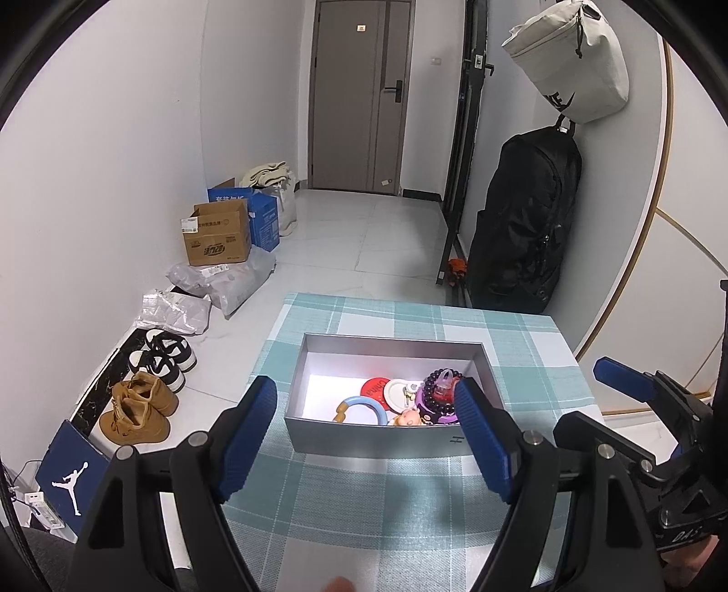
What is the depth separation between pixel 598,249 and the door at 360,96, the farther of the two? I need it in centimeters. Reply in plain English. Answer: The gap is 147.2 centimetres.
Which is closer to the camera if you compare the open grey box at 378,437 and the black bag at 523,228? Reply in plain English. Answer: the open grey box
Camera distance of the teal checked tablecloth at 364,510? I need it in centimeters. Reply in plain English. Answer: Its depth is about 18.8 centimetres.
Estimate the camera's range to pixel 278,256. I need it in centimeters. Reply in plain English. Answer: About 137.1 centimetres.
